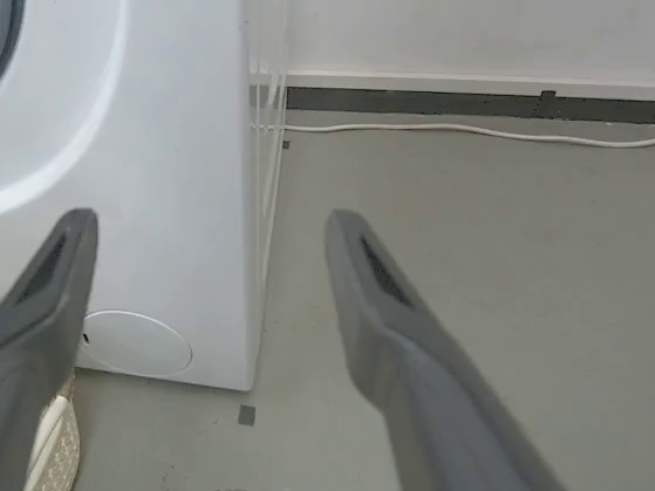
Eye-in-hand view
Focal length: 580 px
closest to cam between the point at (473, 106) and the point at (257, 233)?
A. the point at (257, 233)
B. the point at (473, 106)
A
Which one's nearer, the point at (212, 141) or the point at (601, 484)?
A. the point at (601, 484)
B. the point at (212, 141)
B
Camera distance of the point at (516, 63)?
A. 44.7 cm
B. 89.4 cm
B
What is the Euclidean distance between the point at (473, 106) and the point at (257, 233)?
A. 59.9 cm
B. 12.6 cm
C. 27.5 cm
A
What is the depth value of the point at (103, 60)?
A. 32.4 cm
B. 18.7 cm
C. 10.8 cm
A
